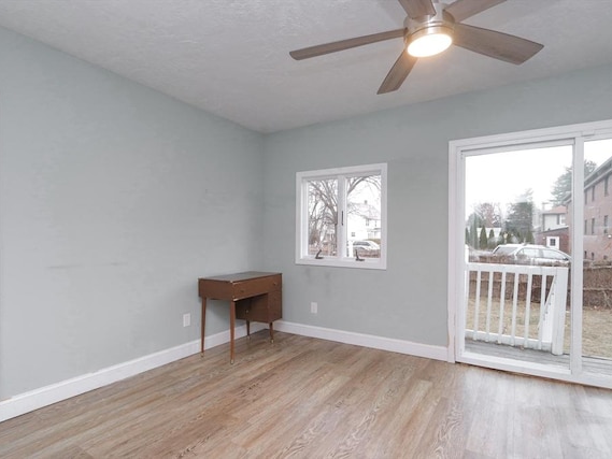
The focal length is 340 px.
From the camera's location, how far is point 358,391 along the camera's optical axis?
266 centimetres

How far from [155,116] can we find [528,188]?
135 inches

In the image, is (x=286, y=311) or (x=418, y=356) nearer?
(x=418, y=356)

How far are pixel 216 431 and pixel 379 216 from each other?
254 cm

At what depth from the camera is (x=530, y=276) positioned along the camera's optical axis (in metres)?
3.28

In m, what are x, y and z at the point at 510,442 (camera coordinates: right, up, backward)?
(1.19, -1.24, -2.05)

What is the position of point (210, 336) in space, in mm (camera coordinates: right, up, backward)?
(-1017, -1140, -3592)

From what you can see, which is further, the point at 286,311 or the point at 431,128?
the point at 286,311

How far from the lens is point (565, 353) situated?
10.4 feet

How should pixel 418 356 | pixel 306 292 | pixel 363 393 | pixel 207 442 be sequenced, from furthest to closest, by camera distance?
pixel 306 292
pixel 418 356
pixel 363 393
pixel 207 442

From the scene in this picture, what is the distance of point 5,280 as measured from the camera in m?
2.13

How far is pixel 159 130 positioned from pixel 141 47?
860 mm

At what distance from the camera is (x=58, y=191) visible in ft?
7.86

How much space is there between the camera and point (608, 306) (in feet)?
9.37

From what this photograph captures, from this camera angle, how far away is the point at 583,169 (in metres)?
2.89

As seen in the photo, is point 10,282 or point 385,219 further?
point 385,219

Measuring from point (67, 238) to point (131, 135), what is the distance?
1013 millimetres

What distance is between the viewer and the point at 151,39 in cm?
227

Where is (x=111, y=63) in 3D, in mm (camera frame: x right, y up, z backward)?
(-1510, 1283, -2593)

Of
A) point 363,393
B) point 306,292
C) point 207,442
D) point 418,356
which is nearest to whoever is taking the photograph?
point 207,442

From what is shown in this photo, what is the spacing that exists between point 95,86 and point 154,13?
989mm

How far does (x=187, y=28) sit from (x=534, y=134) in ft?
9.34

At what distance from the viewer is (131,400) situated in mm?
2449
